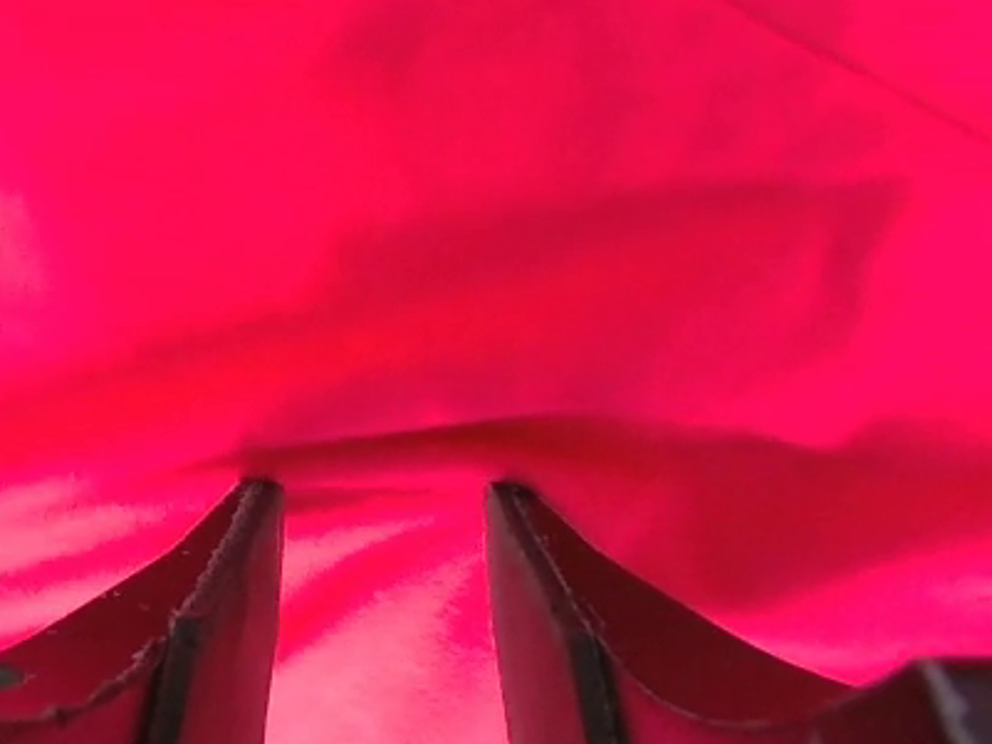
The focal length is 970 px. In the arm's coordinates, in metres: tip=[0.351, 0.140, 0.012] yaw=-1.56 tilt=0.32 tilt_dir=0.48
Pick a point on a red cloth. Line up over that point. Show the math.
Red cloth: at (666, 147)
Where the gripper would land: (381, 500)
Gap right in the picture ≈ 0.035 m
Gap up in the picture ≈ 0.059 m
Picture right, in the arm's axes = (cos(yaw), sin(yaw)) = (cos(-1.56), sin(-1.56)) = (0.011, -1.000)
Picture up, in the arm's axes = (-sin(yaw), cos(yaw)) = (1.000, 0.011)
Move = gap right × picture right + gap up × picture up = 0.035 × (0.011, -1.000) + 0.059 × (1.000, 0.011) = (0.059, -0.034) m
Goal = tip + move = (0.351, 0.140) + (0.059, -0.034) = (0.410, 0.106) m
Distance to move = √(0.059² + (-0.034)²) = 0.068 m
Lined up to begin with (within 0.02 m)? 0.068 ≥ 0.02, so no
